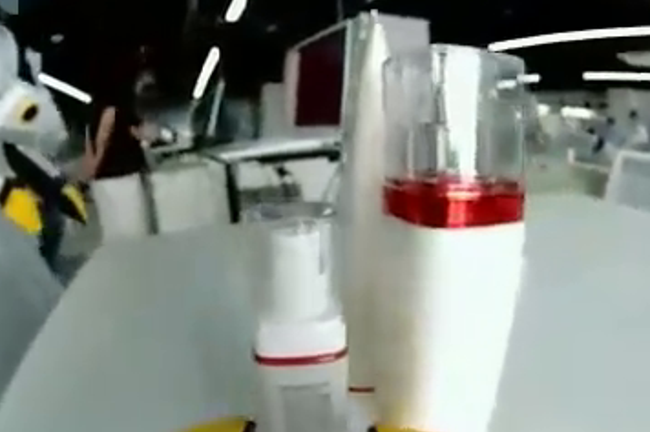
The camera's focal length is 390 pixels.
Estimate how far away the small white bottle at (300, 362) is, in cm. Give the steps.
Actual size ≈ 2.6 cm
Edge pixels: (256, 364), (346, 361)
Size in the image = sqrt((346 - 256)^2 + (364 - 361)^2) = 90 px
Distance = focal length * actual size / size in the image = 390 * 2.6 / 90 = 11.3 cm
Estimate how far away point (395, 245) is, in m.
0.110
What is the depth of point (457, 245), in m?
0.097
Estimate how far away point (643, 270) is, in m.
0.347
